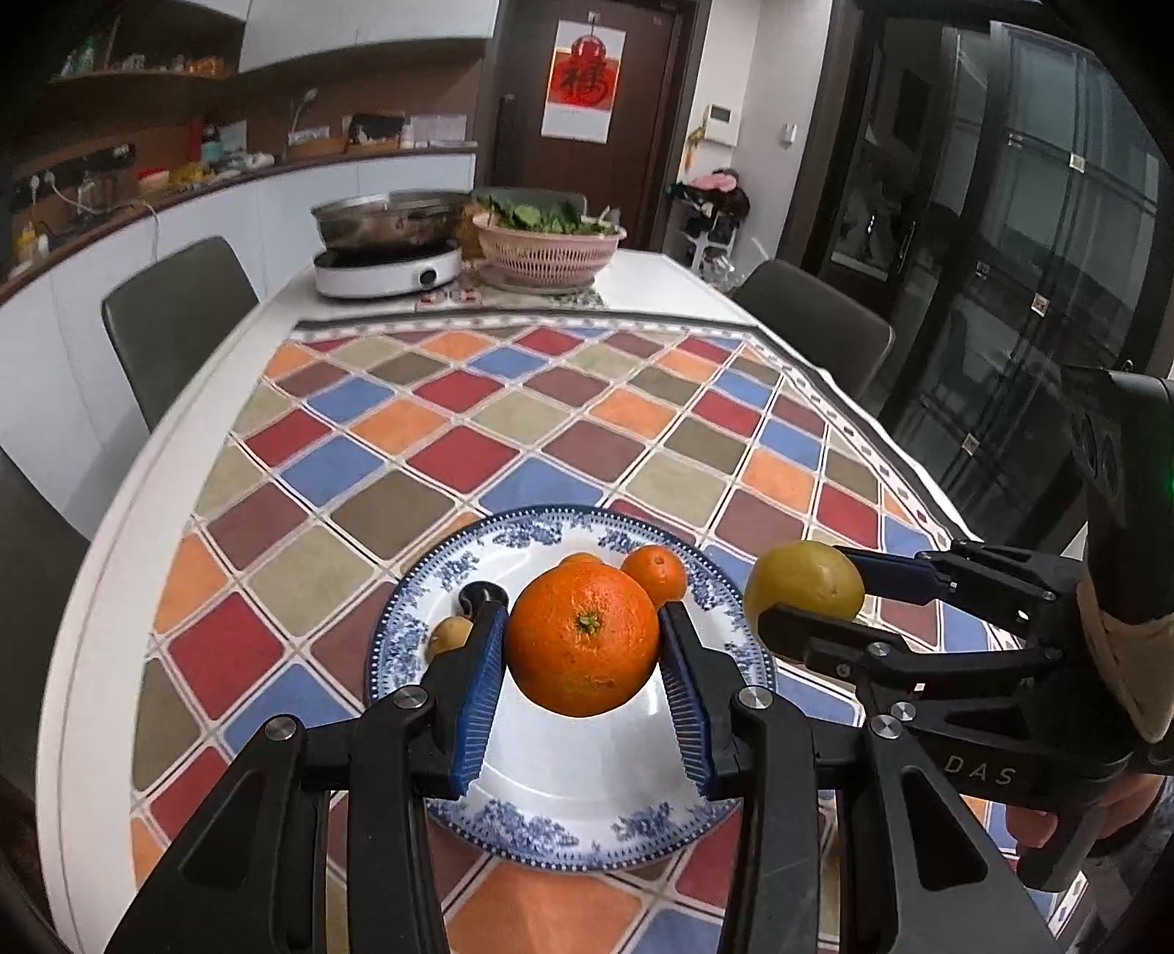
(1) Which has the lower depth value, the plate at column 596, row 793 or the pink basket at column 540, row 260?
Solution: plate
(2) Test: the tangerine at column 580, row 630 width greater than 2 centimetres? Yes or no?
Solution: yes
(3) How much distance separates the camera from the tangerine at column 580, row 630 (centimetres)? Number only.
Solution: 9.9
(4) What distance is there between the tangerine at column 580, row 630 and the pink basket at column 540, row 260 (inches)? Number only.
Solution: 23.9
